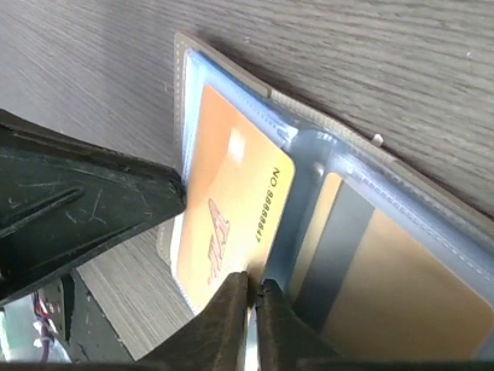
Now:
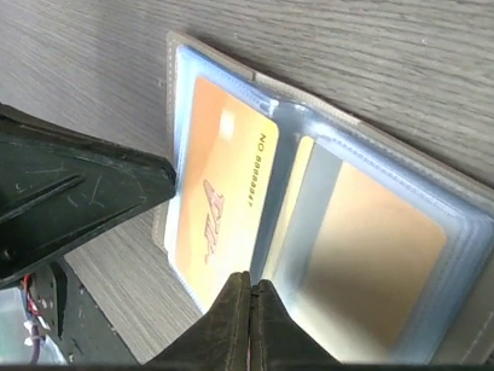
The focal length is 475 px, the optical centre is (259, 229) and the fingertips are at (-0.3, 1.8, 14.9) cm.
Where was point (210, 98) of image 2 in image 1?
[219, 113]
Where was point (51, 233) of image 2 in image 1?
[48, 252]
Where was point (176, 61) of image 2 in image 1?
[184, 66]
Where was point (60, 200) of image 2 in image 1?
[58, 215]
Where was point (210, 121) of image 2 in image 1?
[218, 138]
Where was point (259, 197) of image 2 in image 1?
[268, 233]
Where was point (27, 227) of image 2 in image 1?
[21, 246]
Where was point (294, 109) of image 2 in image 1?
[315, 137]
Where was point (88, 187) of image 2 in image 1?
[88, 202]
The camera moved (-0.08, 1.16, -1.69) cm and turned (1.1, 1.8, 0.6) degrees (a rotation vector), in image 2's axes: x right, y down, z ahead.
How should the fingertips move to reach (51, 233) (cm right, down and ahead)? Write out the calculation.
Match in image 1: (48, 252)
Lens distortion: small
With the camera's turn undone = (48, 252) rotated by (-1.1, -1.8, -0.6) degrees = (30, 264)
Parallax in y = 264 - 233 = 31 px
Pixels from centre = 264 - 229 = 35 px
Depth = (focal length × move down - pixels from centre × move ahead) / parallax = (475 × 1.16 - 35 × (-1.69)) / 31 = (551 - (-59.15)) / 31 = 610.15 / 31 = 19.7 cm
Right of the camera = (x - centre x) × depth / focal length = (51 - 259) × 19.7 / 475 = -8.6 cm
Down from the camera = (y - centre y) × depth / focal length = (233 - 229) × 19.7 / 475 = 0.2 cm
From the fingertips = (right, down, depth) - fingertips = (-8.6, 0.2, 19.7) - (-0.3, 1.8, 14.9) = (-8.3, -1.6, 4.8) cm
Would closing now pinch that exact spot? no
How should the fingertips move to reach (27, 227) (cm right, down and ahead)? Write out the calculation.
Match in image 1: (21, 246)
Lens distortion: small
With the camera's turn undone = (21, 246) rotated by (-1.1, -1.8, -0.6) degrees = (2, 258)
Parallax in y = 258 - 227 = 31 px
Pixels from centre = 258 - 229 = 29 px
Depth = (focal length × move down - pixels from centre × move ahead) / parallax = (475 × 1.16 - 29 × (-1.69)) / 31 = (551 - (-49.01)) / 31 = 600.01 / 31 = 19.4 cm
Right of the camera = (x - centre x) × depth / focal length = (27 - 259) × 19.4 / 475 = -9.5 cm
Down from the camera = (y - centre y) × depth / focal length = (227 - 229) × 19.4 / 475 = -0.1 cm
From the fingertips = (right, down, depth) - fingertips = (-9.5, -0.1, 19.4) - (-0.3, 1.8, 14.9) = (-9.2, -1.9, 4.5) cm
Would closing now pinch that exact spot? no
